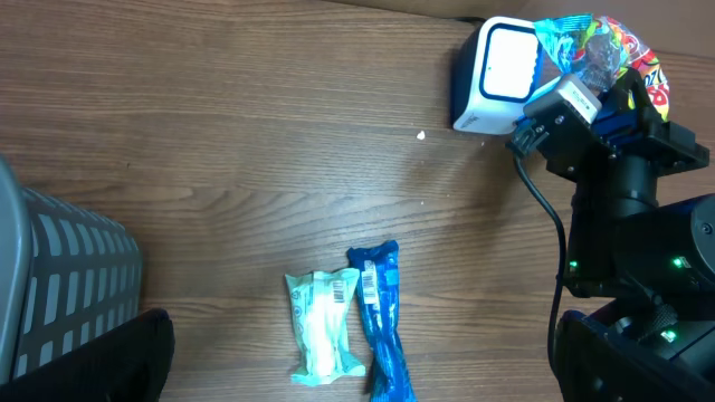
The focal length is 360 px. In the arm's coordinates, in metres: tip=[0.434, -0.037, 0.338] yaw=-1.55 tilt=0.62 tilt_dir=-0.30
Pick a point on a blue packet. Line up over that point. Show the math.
Blue packet: at (373, 260)
Spot straight below the gripper: (292, 265)
Error right in the picture ≈ 0.092 m
Error up in the picture ≈ 0.008 m
Picture right, in the arm's axes = (cos(yaw), sin(yaw)) = (cos(-1.55), sin(-1.55)) = (0.021, -1.000)
Picture up, in the arm's axes = (-sin(yaw), cos(yaw)) = (1.000, 0.021)
Move = error right × picture right + error up × picture up = 0.092 × (0.021, -1.000) + 0.008 × (1.000, 0.021) = (0.010, -0.092) m
New position = tip + move = (0.434, -0.037) + (0.010, -0.092) = (0.444, -0.129) m
Length of the move = √(0.010² + (-0.092)²) = 0.093 m
Lined up already (within 0.02 m)? 0.093 ≥ 0.02, so no
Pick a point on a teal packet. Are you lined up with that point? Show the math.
Teal packet: at (321, 290)
Spot straight below the gripper: (292, 265)
Error right in the picture ≈ 0.030 m
Error up in the picture ≈ -0.026 m
Picture right, in the arm's axes = (cos(yaw), sin(yaw)) = (cos(-1.55), sin(-1.55)) = (0.021, -1.000)
Picture up, in the arm's axes = (-sin(yaw), cos(yaw)) = (1.000, 0.021)
Move = error right × picture right + error up × picture up = 0.030 × (0.021, -1.000) + (-0.026) × (1.000, 0.021) = (-0.025, -0.031) m
New position = tip + move = (0.434, -0.037) + (-0.025, -0.031) = (0.409, -0.068) m
Length of the move = √((-0.025)² + (-0.031)²) = 0.040 m
Lined up (within 0.02 m)? 0.040 ≥ 0.02, so no
